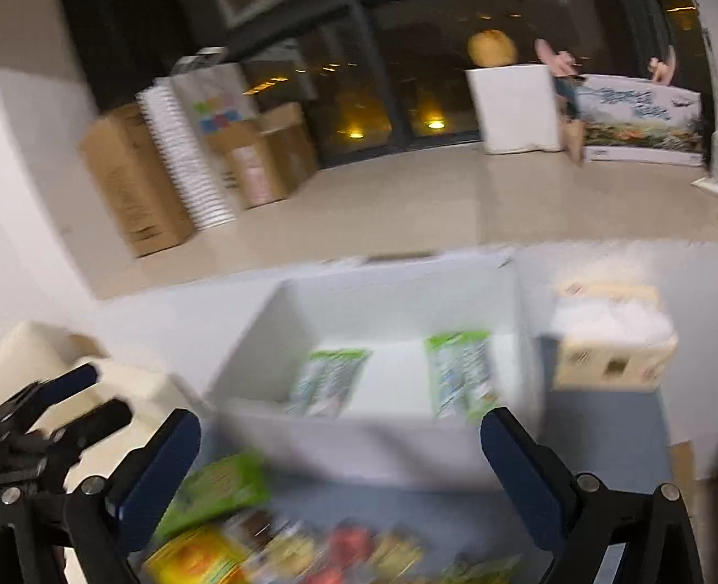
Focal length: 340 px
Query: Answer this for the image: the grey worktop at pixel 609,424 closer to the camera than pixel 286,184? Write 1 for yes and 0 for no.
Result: 1
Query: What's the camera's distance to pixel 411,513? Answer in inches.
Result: Maybe 10.1 inches.
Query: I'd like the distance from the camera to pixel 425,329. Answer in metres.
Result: It's roughly 0.420 metres from the lens.
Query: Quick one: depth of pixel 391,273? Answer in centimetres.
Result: About 38.8 centimetres from the camera.
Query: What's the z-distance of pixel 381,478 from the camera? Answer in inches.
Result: About 11.0 inches from the camera.
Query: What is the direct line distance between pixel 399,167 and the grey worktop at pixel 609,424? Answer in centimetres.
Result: It comes to 61.5 centimetres.
